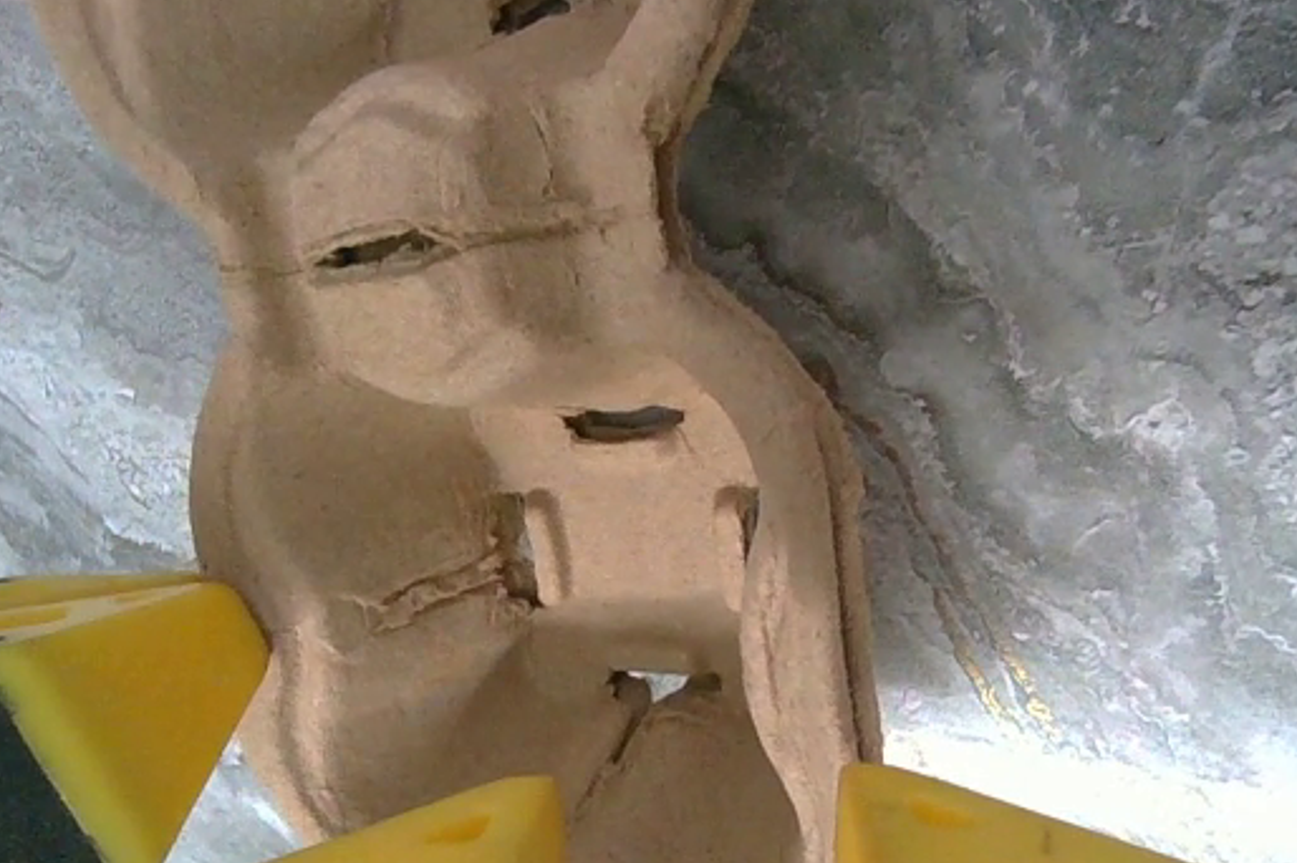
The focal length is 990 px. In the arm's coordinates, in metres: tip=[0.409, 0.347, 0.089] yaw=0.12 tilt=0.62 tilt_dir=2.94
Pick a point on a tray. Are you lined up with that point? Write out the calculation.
Tray: at (485, 293)
Spot straight below the gripper: (784, 740)
Error right in the image ≈ -0.037 m
Error up in the image ≈ 0.048 m
Image right, in the arm's axes = (cos(yaw), sin(yaw)) = (cos(0.12), sin(0.12)) = (0.993, 0.120)
Image up, in the arm's axes = (-sin(yaw), cos(yaw)) = (-0.120, 0.993)
Move = error right · image right + error up · image up = -0.037 · (0.993, 0.120) + 0.048 · (-0.120, 0.993) = (-0.043, 0.043) m
New position = tip + move = (0.409, 0.347) + (-0.043, 0.043) = (0.366, 0.390) m
Distance to move = √((-0.043)² + 0.043²) = 0.061 m
Lined up (within 0.02 m)? 0.061 ≥ 0.02, so no
